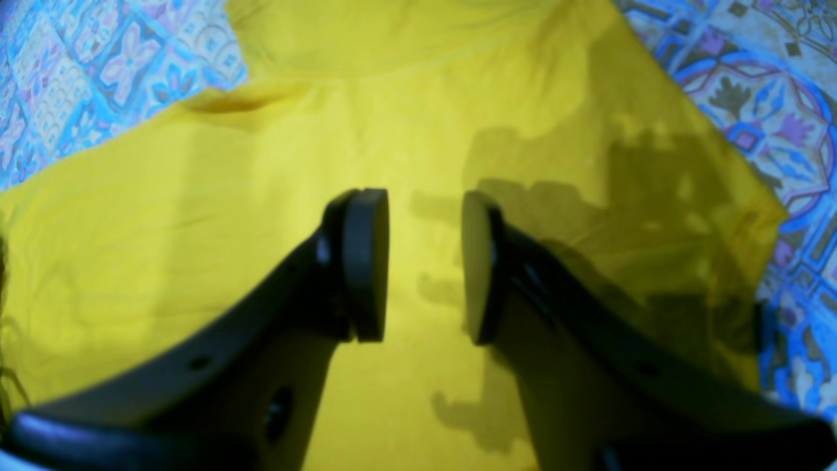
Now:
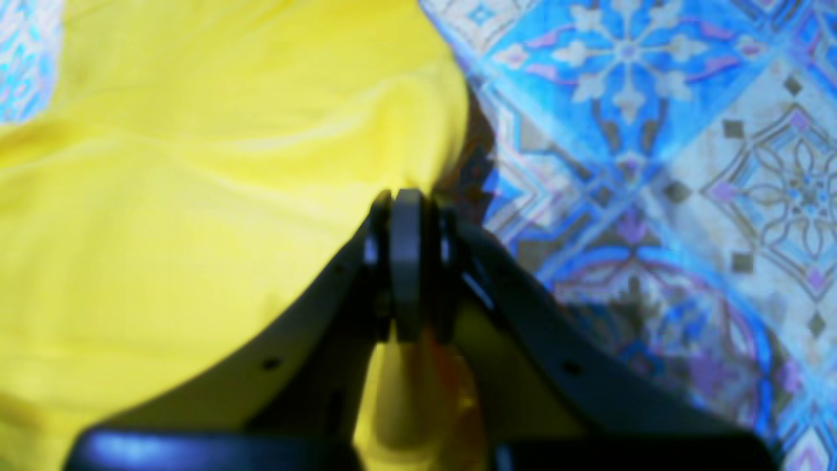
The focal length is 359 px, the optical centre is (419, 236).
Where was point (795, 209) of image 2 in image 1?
out of view
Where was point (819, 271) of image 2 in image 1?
out of view
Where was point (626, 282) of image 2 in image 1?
[718, 85]
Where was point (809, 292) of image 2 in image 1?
out of view
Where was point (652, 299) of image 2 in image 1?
[743, 91]
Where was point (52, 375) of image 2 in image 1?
hidden
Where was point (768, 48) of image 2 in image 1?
out of view
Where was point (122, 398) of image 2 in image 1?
hidden
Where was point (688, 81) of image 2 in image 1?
out of view
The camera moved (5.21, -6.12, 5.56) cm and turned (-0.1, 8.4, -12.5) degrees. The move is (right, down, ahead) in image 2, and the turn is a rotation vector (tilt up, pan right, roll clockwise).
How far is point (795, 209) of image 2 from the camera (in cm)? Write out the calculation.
Match in image 1: out of view, so can't triangulate
Depth ≈ 13.4 cm
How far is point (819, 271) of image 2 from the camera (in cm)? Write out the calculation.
Match in image 1: out of view, so can't triangulate
Depth ≈ 12.9 cm
